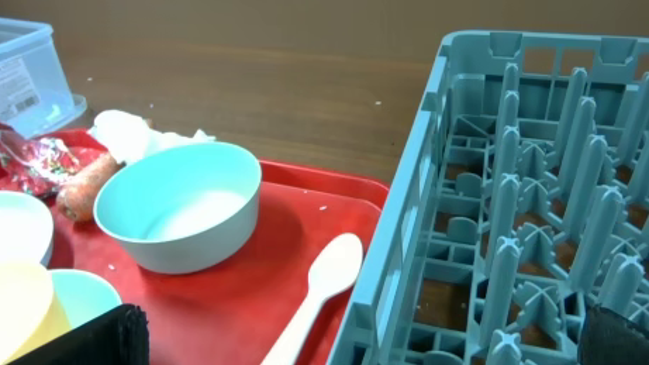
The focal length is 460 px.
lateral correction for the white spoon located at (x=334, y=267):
Left
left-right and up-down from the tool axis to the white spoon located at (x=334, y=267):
Left: 2.1 cm, then down: 12.3 cm
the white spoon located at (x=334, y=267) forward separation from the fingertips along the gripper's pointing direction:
18.0 cm
